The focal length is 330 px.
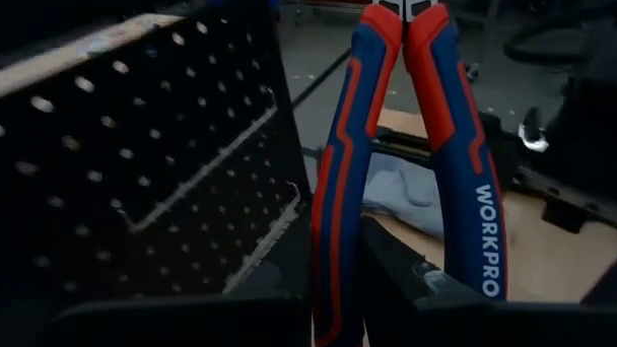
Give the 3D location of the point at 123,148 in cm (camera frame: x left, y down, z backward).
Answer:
(15.6, -2.1, -27.4)

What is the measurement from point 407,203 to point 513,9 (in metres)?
2.754

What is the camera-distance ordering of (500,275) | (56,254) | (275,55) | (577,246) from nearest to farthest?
(500,275) → (56,254) → (275,55) → (577,246)

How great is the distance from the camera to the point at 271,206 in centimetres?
48.3

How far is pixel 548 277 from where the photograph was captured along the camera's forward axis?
0.457 meters

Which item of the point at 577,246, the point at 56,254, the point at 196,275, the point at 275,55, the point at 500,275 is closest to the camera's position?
the point at 500,275

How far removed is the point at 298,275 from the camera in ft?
0.220

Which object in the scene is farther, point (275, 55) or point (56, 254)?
point (275, 55)

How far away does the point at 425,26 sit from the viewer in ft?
0.339

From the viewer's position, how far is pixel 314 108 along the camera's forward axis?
2344mm

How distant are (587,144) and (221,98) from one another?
0.313 meters

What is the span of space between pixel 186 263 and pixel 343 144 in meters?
0.322

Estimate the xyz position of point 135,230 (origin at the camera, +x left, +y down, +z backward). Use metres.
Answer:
(0.159, 0.053, -0.298)

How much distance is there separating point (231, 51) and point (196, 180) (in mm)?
146

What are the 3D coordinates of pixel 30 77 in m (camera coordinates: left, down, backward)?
(0.183, -0.063, -0.213)

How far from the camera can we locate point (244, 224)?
17.15 inches

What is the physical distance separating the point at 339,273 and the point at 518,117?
7.997 feet

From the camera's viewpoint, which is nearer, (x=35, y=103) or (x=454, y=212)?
(x=454, y=212)

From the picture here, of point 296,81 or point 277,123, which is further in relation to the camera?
point 296,81

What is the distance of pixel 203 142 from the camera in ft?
1.144

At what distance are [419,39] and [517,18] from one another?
313.4 centimetres

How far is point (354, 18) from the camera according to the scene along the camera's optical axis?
355.7 cm

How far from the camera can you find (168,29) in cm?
29.1
